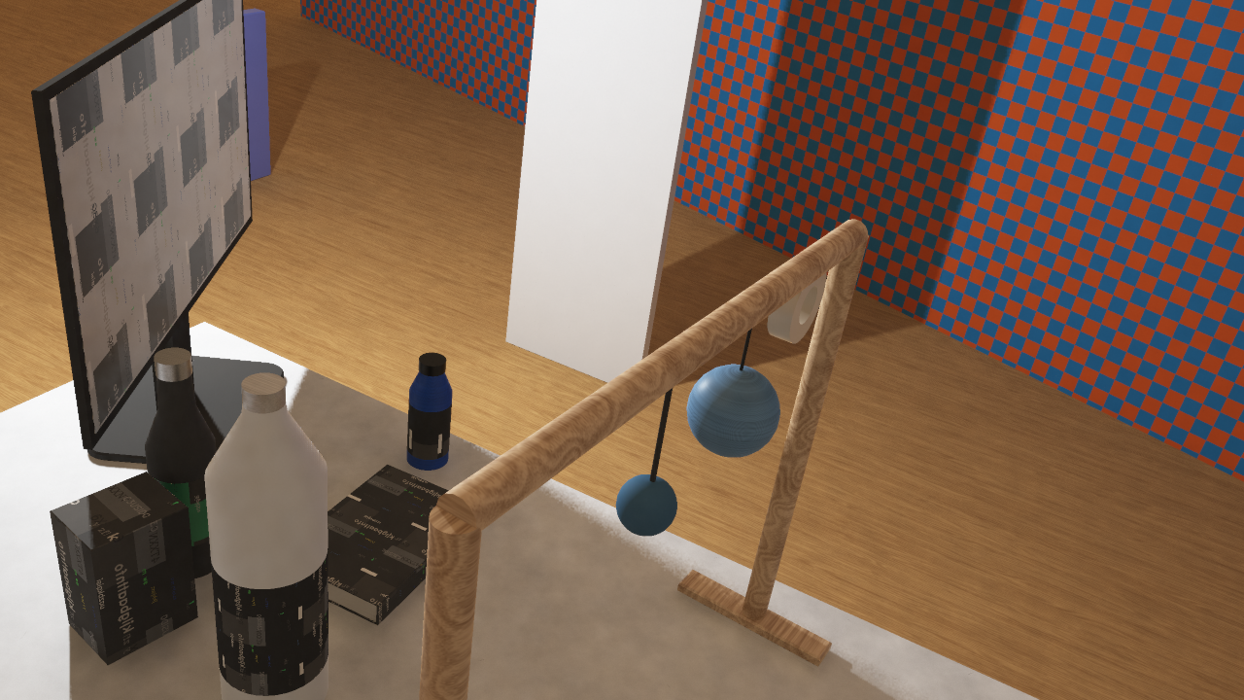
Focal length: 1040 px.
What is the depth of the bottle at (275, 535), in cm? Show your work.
Real size ≈ 8.5 cm
Edges: (209, 537), (326, 535)
Size in the image = √((326 − 209)² + (537 − 535)²) = 117 px
Distance = focal length × real size ÷ size in the image = 1040 × 8.5 ÷ 117 = 75.6 cm
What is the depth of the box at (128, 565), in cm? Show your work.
Real size ≈ 14.6 cm
Edges: (114, 484), (142, 647)
Size in the image = √((142 − 114)² + (647 − 484)²) = 165 px
Distance = focal length × real size ÷ size in the image = 1040 × 14.6 ÷ 165 = 92.0 cm
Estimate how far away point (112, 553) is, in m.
0.850
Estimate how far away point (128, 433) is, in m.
1.163
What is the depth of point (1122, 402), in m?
2.961
